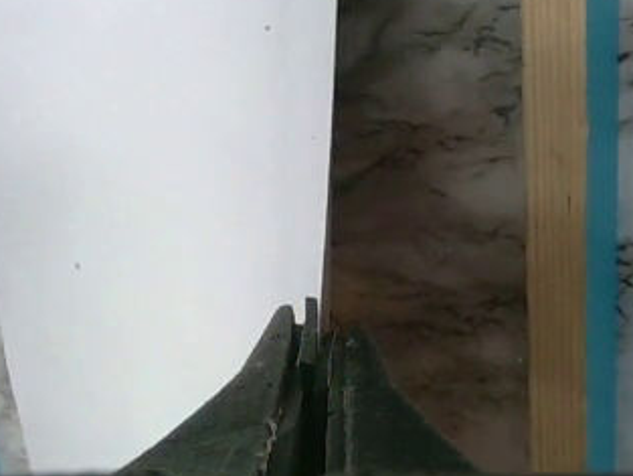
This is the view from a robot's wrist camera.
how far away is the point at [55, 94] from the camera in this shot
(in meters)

Around 0.314 m.

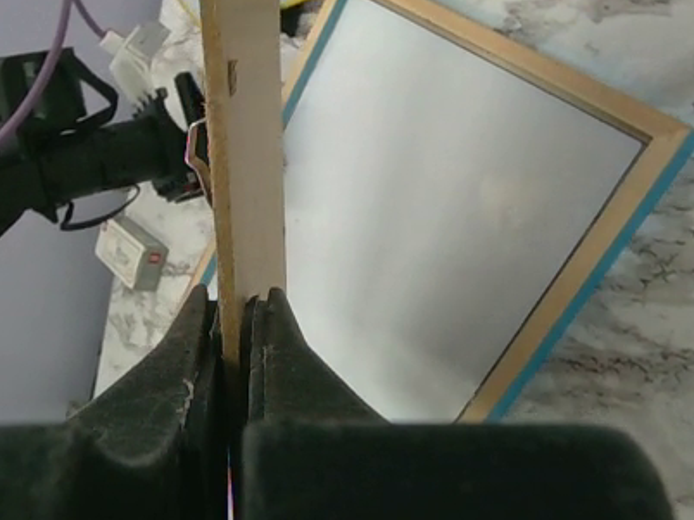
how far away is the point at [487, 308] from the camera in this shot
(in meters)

Around 0.492 m.

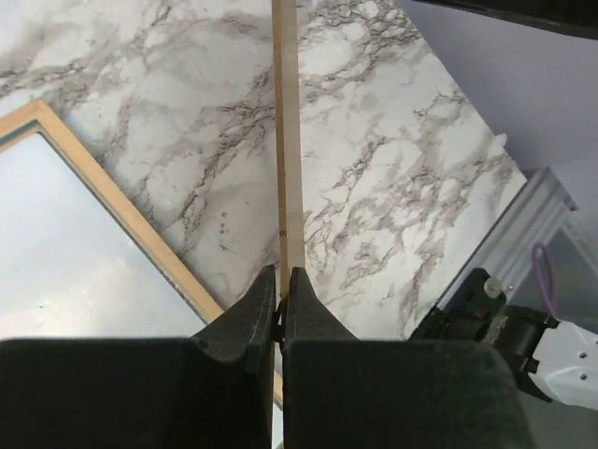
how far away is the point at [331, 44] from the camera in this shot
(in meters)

Around 0.455 m.

